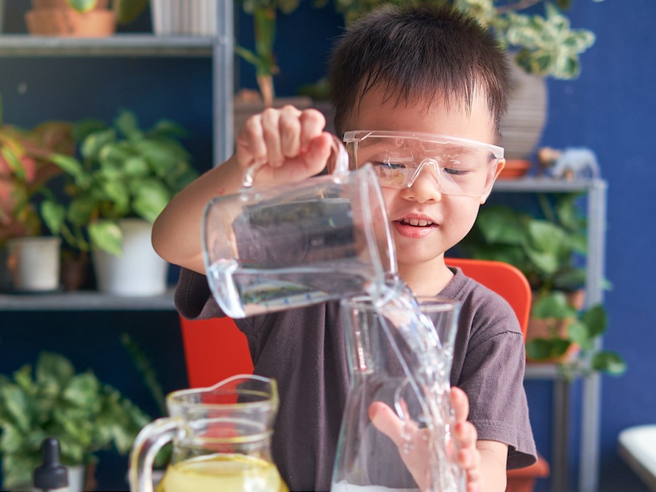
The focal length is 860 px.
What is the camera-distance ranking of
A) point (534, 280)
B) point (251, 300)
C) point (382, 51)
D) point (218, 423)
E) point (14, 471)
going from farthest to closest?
point (534, 280) → point (14, 471) → point (382, 51) → point (251, 300) → point (218, 423)

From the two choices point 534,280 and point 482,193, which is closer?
point 482,193

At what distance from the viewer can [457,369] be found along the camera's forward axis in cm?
108

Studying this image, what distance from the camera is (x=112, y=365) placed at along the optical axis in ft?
8.43

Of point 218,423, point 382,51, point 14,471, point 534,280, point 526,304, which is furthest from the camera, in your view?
point 534,280

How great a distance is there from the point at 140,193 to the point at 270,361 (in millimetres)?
1016

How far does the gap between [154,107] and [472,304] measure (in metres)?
1.61

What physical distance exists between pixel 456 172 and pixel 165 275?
142 cm

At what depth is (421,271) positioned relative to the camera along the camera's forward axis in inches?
46.2

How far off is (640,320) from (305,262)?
2.28 meters

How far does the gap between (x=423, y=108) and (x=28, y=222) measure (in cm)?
147

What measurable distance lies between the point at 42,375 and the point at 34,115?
0.78 meters

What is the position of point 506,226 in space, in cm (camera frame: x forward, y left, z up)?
(236, -49, 5)

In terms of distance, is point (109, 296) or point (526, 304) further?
point (109, 296)

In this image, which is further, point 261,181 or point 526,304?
point 526,304

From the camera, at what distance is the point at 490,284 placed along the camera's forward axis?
4.43ft

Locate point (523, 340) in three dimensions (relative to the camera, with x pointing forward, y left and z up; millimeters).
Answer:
(1114, -252, -122)

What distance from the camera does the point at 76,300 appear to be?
2.15 m

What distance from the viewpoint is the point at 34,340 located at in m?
2.56

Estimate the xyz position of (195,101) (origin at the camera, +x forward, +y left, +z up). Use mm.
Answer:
(2501, 389, 423)

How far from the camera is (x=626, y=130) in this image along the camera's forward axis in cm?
265

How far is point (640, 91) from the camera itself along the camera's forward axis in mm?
2636

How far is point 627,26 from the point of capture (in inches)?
103
